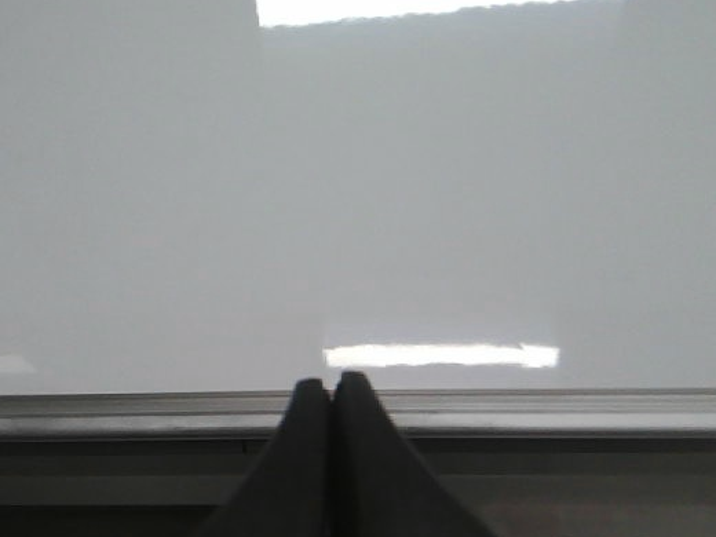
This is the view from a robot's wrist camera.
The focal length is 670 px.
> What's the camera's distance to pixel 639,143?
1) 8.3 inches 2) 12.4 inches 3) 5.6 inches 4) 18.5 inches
2
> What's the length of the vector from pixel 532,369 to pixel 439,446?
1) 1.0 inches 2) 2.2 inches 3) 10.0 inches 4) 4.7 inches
2
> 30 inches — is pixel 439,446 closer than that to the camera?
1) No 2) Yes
2
